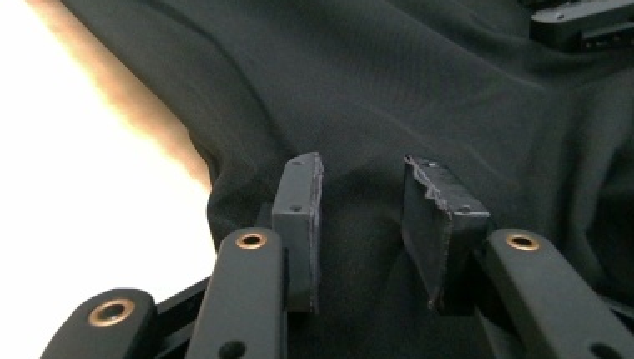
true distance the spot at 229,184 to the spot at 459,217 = 7 centimeters
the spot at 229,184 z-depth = 12 centimeters
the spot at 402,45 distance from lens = 19 centimeters
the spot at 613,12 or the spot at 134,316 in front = The spot at 134,316
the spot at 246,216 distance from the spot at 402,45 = 13 centimeters
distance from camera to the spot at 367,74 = 18 centimeters
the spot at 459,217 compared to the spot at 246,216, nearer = The spot at 459,217
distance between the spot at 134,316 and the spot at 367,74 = 15 centimeters
